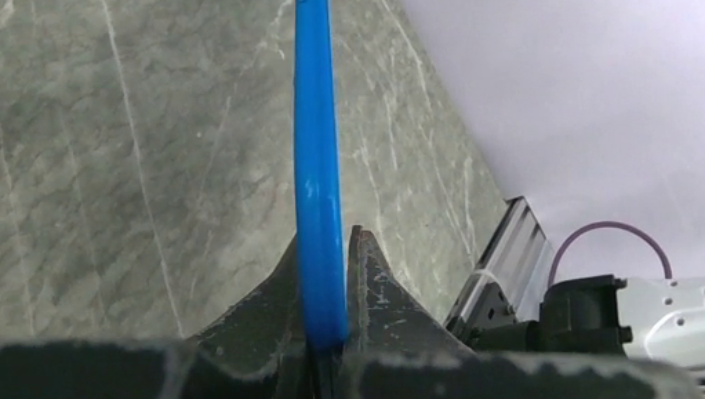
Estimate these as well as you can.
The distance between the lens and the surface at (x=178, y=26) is 16 in.
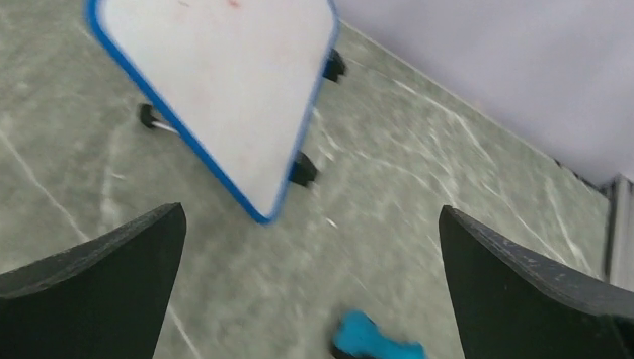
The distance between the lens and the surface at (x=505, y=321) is 4 in.
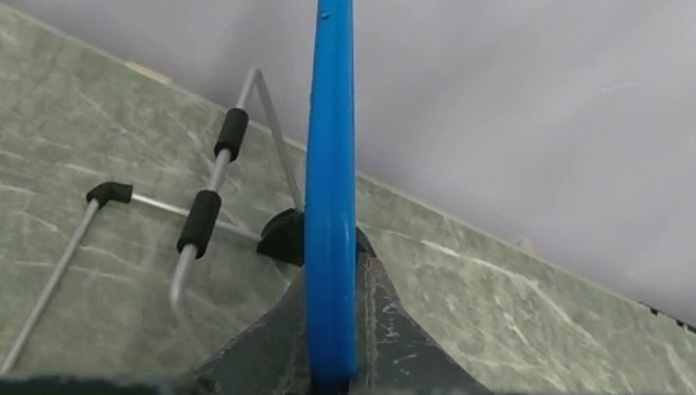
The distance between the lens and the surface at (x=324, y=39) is 4 in.
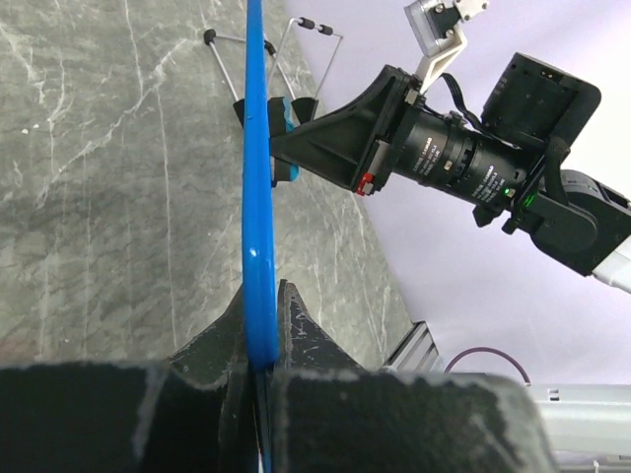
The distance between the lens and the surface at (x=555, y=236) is 13 in.
